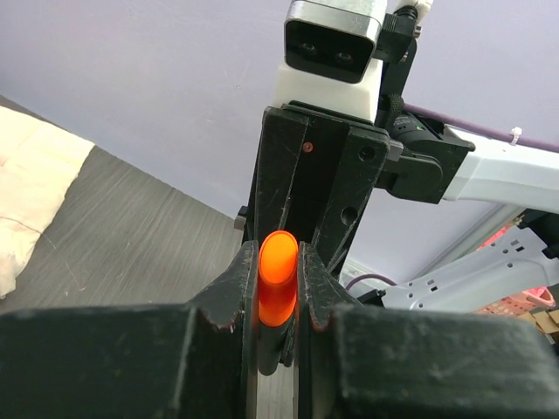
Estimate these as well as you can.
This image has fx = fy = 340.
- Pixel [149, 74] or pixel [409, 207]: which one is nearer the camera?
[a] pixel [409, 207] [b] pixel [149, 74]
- b
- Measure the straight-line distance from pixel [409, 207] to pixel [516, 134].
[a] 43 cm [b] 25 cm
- a
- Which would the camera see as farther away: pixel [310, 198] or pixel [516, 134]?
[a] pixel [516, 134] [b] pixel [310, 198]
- a
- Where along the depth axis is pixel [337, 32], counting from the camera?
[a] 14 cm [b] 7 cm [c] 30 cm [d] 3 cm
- a
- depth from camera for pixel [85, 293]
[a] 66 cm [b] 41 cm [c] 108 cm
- b
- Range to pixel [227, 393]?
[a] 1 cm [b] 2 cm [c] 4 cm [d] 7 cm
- d
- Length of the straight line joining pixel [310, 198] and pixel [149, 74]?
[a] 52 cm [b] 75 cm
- a
